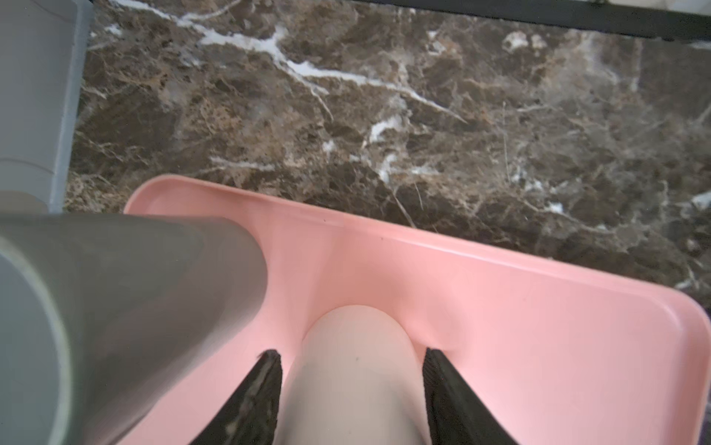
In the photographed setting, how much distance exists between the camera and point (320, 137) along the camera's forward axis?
175 millimetres

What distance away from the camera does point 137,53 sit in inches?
7.17

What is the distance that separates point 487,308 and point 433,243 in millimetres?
54

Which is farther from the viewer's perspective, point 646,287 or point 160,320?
point 646,287

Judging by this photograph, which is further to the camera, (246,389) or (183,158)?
(183,158)

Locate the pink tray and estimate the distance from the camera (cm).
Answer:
[539,327], 16.3 cm

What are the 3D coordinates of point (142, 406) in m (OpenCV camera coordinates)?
(-0.068, 0.056, 0.081)

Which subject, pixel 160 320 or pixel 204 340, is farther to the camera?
pixel 204 340

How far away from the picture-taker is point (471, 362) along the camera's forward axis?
6.53 inches

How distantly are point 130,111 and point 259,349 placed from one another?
0.613 feet

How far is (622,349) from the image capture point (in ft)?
0.53

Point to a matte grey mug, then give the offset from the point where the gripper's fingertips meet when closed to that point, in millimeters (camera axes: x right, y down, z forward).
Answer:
(134, 288), offset (-66, -32, -18)

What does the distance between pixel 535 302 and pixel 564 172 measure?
84 millimetres

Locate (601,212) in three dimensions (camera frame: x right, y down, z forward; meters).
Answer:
(0.166, -0.007, 0.165)

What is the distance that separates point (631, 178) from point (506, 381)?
0.15 meters

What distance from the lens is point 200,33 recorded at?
0.18 m

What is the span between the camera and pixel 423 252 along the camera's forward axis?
0.17 m

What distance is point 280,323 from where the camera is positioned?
173 mm

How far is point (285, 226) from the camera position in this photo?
0.17 meters
